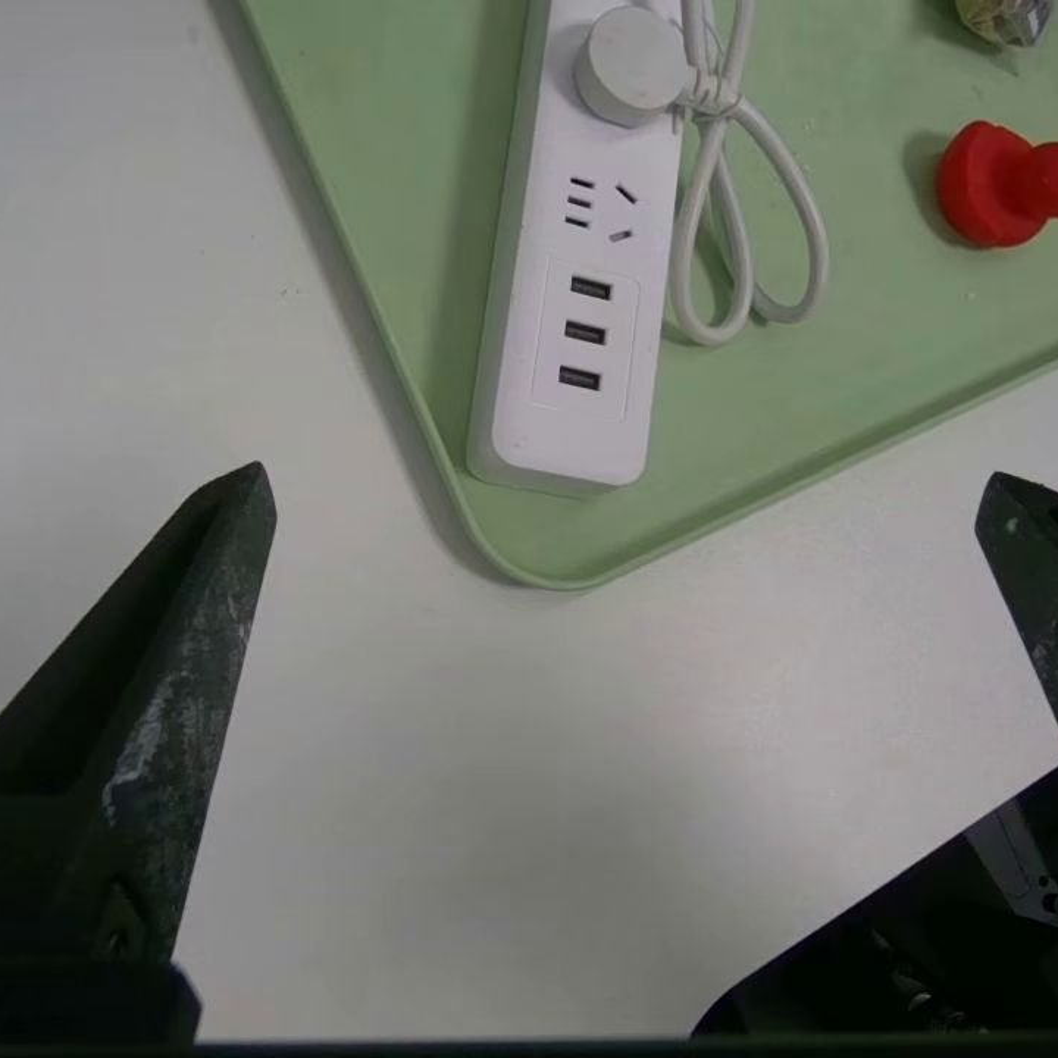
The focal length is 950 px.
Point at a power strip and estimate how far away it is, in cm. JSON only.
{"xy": [587, 215], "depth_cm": 28.2}
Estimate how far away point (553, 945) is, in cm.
29.3
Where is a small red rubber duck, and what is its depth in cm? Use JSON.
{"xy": [1010, 185], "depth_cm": 34.6}
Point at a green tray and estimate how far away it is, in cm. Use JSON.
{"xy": [951, 318], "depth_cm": 36.2}
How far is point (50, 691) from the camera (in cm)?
8.3
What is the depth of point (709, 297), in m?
0.33
